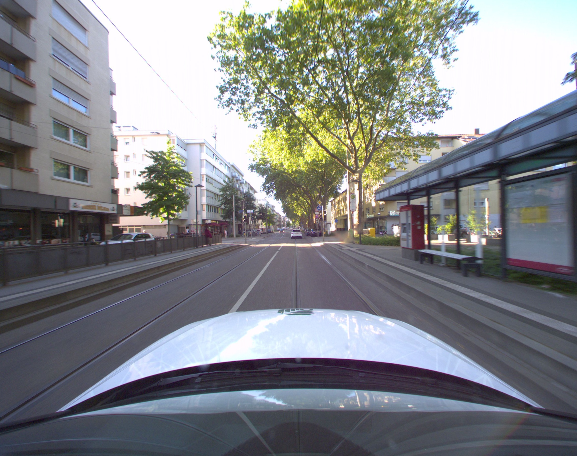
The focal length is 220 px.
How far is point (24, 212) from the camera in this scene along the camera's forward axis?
570 inches

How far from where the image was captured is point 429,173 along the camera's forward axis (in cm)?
511

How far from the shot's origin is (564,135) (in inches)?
99.2

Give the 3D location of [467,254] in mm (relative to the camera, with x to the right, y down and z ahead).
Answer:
(4980, 779, 6149)

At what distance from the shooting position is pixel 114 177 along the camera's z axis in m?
20.8

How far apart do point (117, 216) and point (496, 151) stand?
2372 cm

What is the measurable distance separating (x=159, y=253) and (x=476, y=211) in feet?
43.4

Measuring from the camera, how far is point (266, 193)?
134 ft

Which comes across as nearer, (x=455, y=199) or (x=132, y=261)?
(x=455, y=199)

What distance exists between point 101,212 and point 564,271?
22.4 metres

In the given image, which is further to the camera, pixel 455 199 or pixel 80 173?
pixel 80 173

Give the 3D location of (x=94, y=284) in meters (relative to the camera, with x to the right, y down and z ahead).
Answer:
(-4.79, 1.37, 5.22)

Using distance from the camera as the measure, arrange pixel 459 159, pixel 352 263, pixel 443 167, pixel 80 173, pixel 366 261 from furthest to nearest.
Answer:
pixel 80 173, pixel 352 263, pixel 366 261, pixel 443 167, pixel 459 159

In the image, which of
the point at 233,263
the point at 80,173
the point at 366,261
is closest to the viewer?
the point at 366,261

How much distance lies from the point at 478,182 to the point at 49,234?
26081 mm

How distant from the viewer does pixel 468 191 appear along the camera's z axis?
113 feet

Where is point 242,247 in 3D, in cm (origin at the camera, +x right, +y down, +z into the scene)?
(-428, 175, 1832)

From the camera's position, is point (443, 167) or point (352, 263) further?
point (352, 263)

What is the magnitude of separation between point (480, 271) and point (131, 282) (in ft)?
30.4

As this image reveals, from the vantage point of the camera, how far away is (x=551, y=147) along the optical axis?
12.3 ft

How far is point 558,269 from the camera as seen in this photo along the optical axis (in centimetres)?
376

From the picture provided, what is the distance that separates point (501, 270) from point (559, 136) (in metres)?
3.27

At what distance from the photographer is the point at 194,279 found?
696 centimetres
